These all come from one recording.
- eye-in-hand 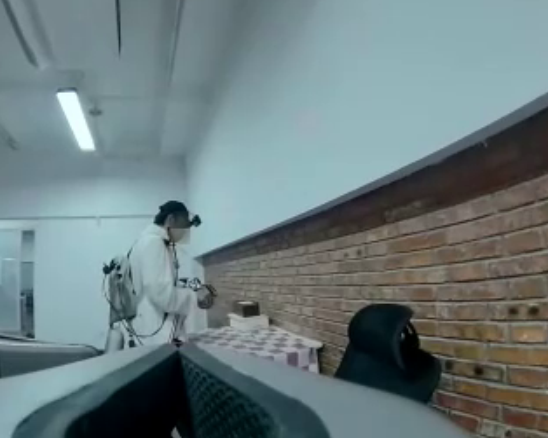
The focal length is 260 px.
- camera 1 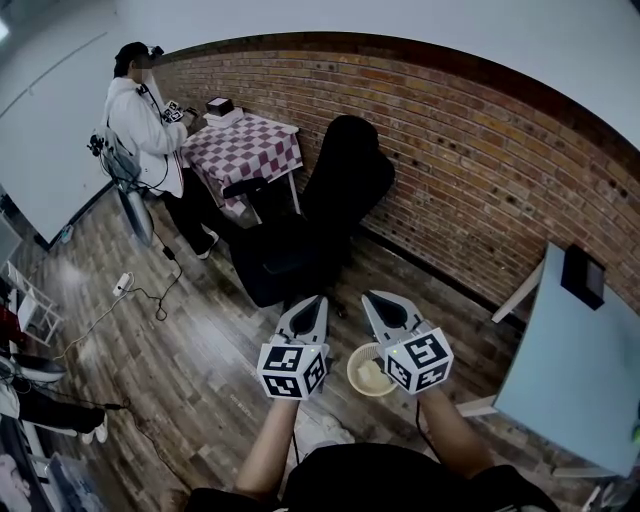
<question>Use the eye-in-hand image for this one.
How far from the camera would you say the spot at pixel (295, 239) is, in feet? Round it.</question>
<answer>5 ft</answer>
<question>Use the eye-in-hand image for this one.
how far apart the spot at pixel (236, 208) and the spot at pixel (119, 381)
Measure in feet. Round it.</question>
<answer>7 ft</answer>
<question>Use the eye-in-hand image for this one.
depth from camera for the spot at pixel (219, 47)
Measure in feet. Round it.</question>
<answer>7 ft</answer>
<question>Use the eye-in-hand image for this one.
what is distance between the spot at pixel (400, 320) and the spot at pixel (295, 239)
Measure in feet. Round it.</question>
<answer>3 ft</answer>
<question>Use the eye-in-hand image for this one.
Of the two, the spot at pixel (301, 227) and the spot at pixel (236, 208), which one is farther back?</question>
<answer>the spot at pixel (236, 208)</answer>
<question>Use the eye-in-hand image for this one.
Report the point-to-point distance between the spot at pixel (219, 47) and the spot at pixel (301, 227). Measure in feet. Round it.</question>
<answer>6 ft</answer>
